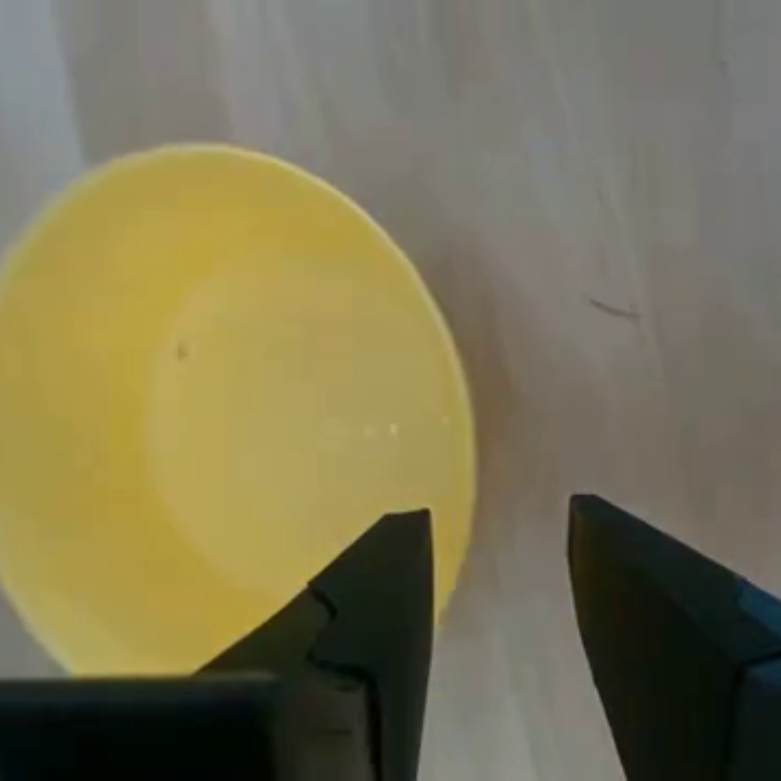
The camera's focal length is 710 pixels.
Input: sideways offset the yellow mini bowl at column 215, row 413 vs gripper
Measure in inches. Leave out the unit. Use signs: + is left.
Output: 2.6
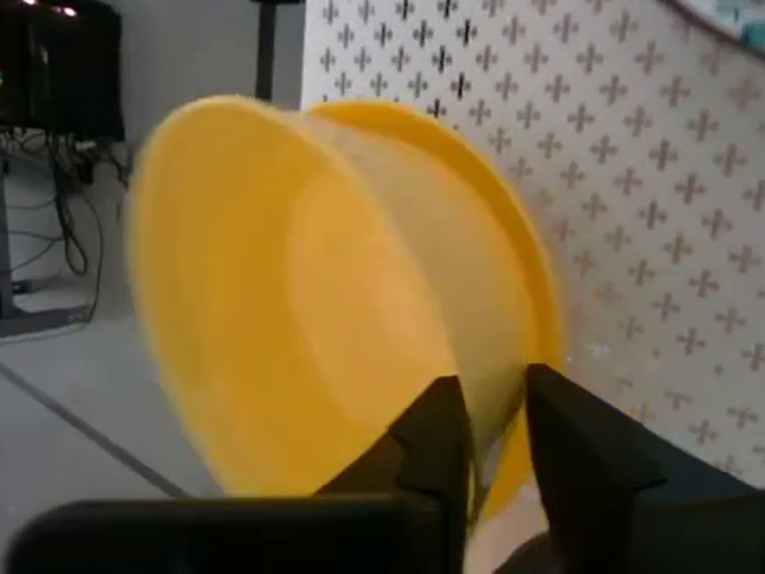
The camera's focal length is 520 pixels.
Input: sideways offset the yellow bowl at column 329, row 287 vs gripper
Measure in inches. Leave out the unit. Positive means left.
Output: 1.8
